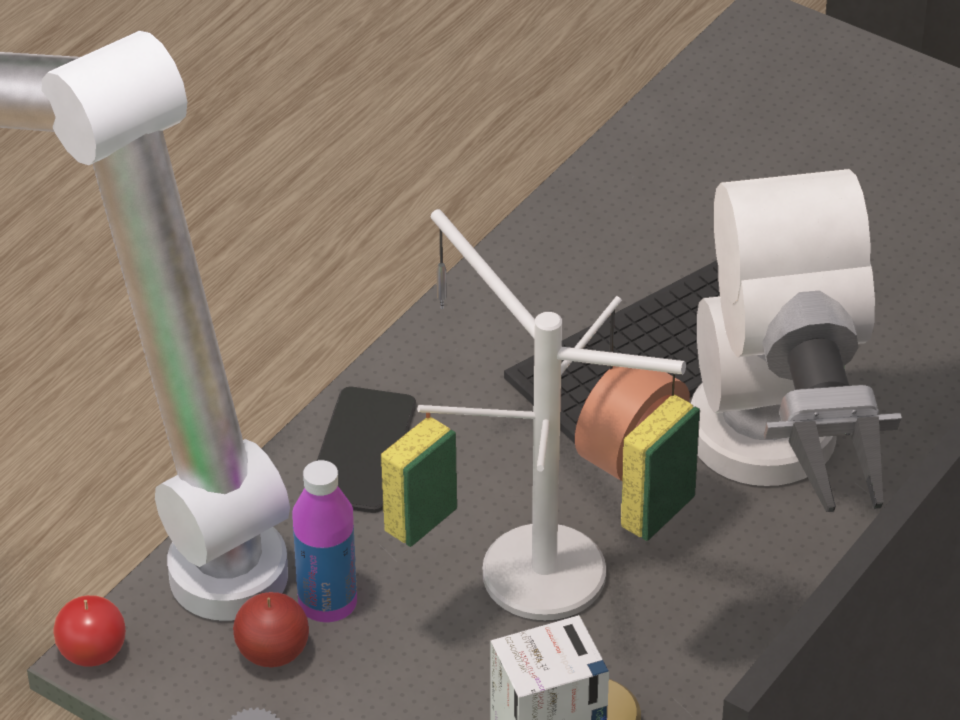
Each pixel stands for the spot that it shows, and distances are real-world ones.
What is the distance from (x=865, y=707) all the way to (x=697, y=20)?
7.520 ft

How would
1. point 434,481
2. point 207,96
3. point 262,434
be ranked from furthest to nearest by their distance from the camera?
point 207,96, point 262,434, point 434,481

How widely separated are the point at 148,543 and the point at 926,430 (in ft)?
3.852

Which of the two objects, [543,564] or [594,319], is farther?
[594,319]

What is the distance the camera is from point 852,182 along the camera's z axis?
2678 millimetres

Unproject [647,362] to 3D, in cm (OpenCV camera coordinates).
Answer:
(14.0, 0.2, 255.9)

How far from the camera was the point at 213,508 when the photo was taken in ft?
8.788

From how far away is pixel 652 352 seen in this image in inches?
117.63

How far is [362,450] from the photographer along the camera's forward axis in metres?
2.904

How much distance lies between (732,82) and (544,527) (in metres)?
0.769

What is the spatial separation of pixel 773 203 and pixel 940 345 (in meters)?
0.429

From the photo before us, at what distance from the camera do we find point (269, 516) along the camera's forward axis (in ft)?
8.899

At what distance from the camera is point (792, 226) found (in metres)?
2.652

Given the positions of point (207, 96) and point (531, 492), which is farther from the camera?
point (207, 96)

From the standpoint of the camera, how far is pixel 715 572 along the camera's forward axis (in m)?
2.800

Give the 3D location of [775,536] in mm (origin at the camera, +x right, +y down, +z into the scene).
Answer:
(274, 164, 2833)

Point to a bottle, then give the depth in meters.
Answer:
(324, 546), 2.689 meters

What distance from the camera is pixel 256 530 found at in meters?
2.715
